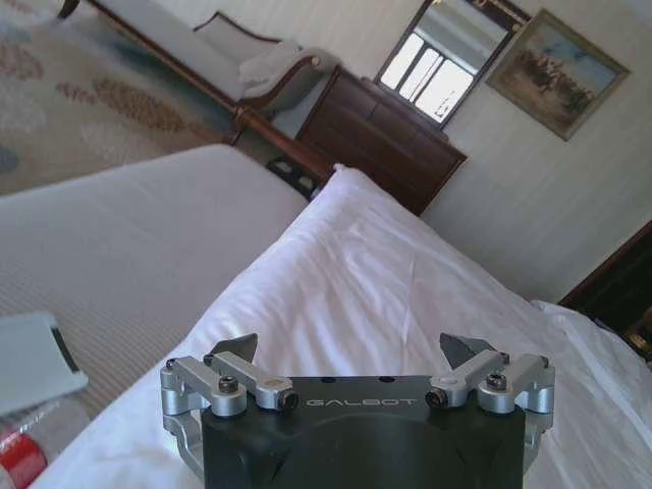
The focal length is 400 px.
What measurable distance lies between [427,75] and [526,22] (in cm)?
77.0

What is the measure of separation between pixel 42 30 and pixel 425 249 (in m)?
2.890

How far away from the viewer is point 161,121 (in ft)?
8.303

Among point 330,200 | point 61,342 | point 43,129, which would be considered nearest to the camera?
point 61,342

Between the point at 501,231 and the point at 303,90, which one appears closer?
the point at 303,90

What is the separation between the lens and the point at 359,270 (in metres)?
0.963

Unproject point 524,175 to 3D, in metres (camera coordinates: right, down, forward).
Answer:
(1.631, -0.624, 3.333)

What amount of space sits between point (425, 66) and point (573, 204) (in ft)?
5.483

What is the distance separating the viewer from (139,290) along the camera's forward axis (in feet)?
2.454

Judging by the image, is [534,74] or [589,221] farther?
[589,221]

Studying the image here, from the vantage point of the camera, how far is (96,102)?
223.7 centimetres

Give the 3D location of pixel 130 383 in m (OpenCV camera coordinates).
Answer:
(-0.297, 0.200, 0.599)

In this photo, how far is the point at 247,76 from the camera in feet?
9.642

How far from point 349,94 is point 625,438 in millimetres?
2579

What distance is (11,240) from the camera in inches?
26.46

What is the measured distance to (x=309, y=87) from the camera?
3166mm

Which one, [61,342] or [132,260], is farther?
[132,260]

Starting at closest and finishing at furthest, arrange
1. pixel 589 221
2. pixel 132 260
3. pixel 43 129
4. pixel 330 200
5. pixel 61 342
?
pixel 61 342, pixel 132 260, pixel 330 200, pixel 43 129, pixel 589 221

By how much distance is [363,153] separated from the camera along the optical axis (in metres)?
3.074

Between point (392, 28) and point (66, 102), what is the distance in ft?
7.801

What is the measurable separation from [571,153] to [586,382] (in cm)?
255.7

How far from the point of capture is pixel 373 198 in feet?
4.871

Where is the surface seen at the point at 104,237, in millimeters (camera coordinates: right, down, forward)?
(-450, -25, 801)
